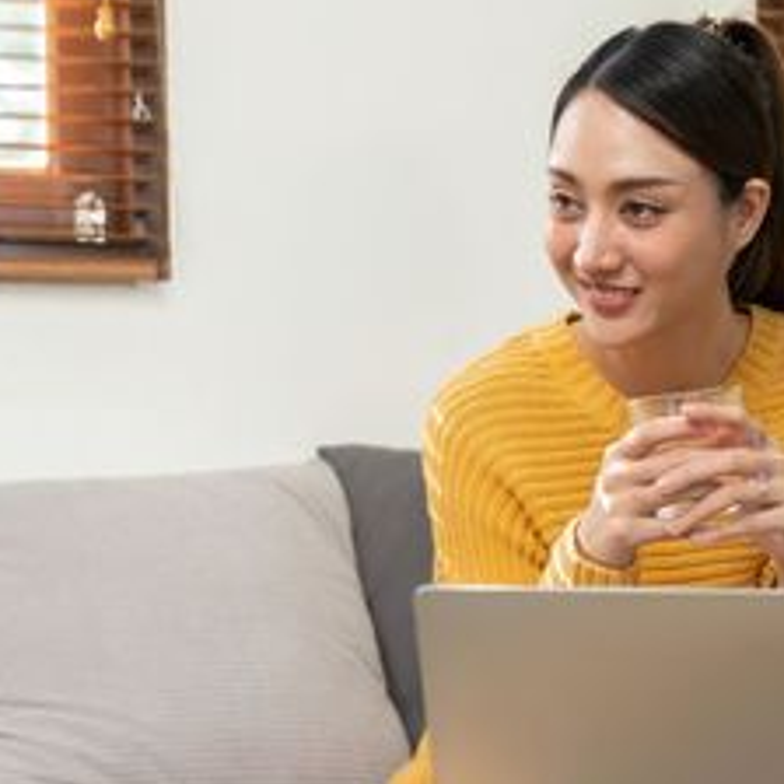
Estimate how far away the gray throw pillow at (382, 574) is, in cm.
274.0
